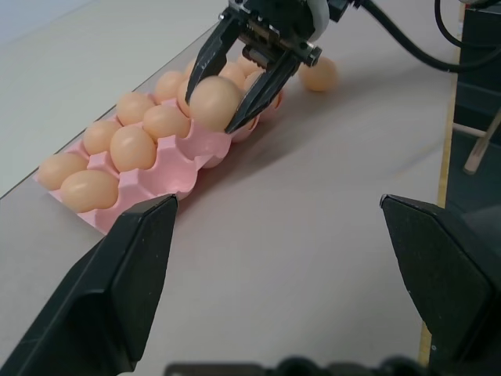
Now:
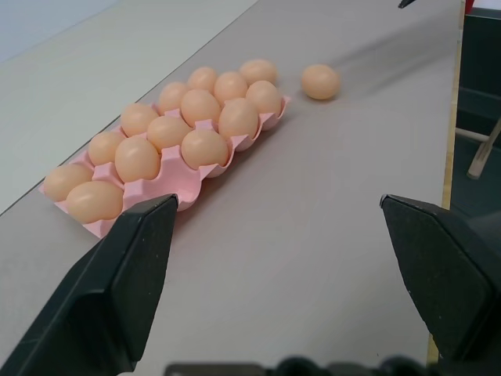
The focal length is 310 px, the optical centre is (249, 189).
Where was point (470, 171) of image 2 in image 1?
[466, 167]
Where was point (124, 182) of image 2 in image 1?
[119, 172]
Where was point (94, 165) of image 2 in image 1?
[89, 154]
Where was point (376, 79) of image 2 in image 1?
[375, 72]
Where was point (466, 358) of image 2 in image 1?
on the gripper
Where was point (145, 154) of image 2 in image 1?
[141, 144]
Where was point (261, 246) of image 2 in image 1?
[256, 237]
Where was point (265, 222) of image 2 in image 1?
[261, 214]
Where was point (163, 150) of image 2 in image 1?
[160, 139]
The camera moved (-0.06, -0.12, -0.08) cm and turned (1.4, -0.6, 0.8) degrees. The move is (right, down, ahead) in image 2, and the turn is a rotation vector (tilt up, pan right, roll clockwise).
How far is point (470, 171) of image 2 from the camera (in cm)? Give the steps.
In image 1: (466, 167)
Lens distortion: small
With the camera's turn undone = (466, 167) rotated by (-1.4, 0.6, -0.8) degrees = (470, 171)
Shift in x = 470 - 470 = 0 px, too small to triangulate
Estimated depth ≈ 115.5 cm
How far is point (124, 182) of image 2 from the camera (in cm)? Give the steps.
In image 1: (119, 172)
Lens distortion: small
With the camera's turn undone = (119, 172) rotated by (-1.4, 0.6, -0.8) degrees = (123, 181)
Shift in x = 123 - 124 = -1 px, too small to triangulate
Estimated depth ≈ 29.0 cm
